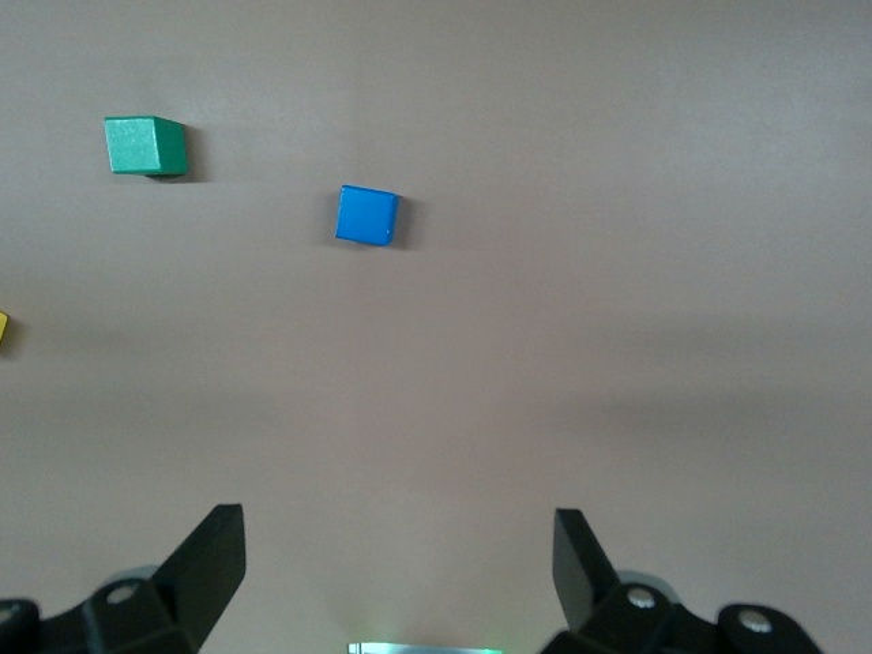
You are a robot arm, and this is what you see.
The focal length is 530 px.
What's the camera's distance to the blue block at (368, 210) (cm)? Format: JSON
=> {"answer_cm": 48.1}
To get the blue block at (368, 210) straight ahead of the gripper, up or down in its camera view? Format: JSON
=> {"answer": "up"}
what sideways move puts the gripper in line with the blue block at (368, 210) (cm)? Format: JSON Positive means left.
=> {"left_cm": 5.1}
